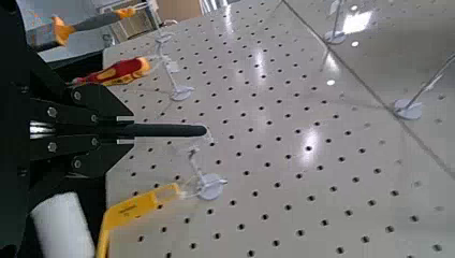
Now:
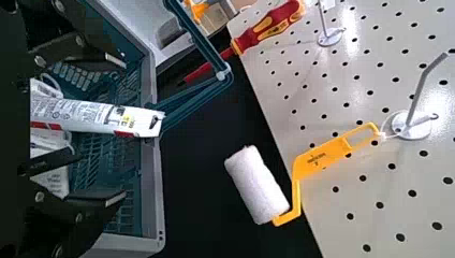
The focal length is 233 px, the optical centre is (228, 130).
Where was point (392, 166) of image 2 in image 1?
[187, 220]
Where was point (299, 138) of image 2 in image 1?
[129, 184]
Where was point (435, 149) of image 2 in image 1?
[217, 209]
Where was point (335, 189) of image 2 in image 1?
[140, 239]
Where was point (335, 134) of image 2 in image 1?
[156, 186]
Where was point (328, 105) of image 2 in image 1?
[160, 157]
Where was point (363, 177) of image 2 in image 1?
[164, 229]
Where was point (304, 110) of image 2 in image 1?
[140, 157]
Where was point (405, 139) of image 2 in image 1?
[201, 198]
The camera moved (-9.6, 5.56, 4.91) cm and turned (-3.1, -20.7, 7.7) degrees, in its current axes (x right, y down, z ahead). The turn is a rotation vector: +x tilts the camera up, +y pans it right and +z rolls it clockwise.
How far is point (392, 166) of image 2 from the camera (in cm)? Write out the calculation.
Match in image 1: (187, 220)
Lens distortion: small
Corrected for the turn = (187, 220) rotated by (3.1, 20.7, -7.7) degrees = (283, 206)
Shift in x = 283 - 392 = -109 px
Pixels from centre = 283 - 228 = 55 px
Depth = (focal length * move right - pixels from centre * move ahead) / shift = (233 * (-9.6) - 55 * 4.91) / (-109) = (-2236.8 - 270.05) / (-109) = -2506.85 / (-109) = 23.0 cm
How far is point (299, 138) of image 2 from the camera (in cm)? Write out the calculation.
Match in image 1: (129, 184)
Lens distortion: small
Corrected for the turn = (129, 184) rotated by (3.1, 20.7, -7.7) degrees = (225, 174)
Shift in x = 225 - 299 = -74 px
Pixels from centre = 225 - 228 = -3 px
Depth = (focal length * move right - pixels from centre * move ahead) / shift = (233 * (-9.6) - (-3) * 4.91) / (-74) = (-2236.8 - (-14.73)) / (-74) = -2222.07 / (-74) = 30.0 cm
